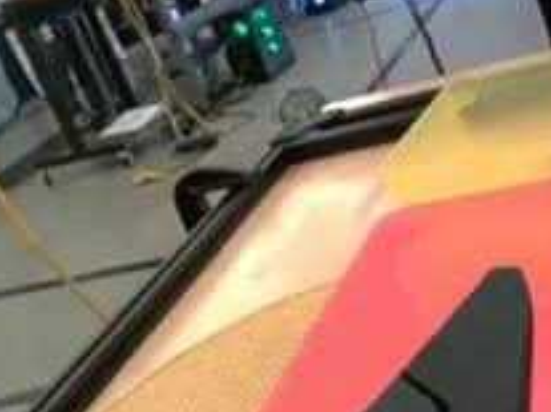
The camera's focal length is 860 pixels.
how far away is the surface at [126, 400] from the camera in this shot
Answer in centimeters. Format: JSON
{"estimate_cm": 53.1}
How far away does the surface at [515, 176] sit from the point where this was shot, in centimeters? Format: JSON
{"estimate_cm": 49.7}
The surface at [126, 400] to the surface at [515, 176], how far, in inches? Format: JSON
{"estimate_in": 10.2}
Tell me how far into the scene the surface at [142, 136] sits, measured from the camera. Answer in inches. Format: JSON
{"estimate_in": 176.8}
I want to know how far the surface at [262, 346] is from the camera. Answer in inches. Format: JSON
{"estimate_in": 20.7}
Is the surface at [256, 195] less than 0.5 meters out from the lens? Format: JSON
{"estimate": false}
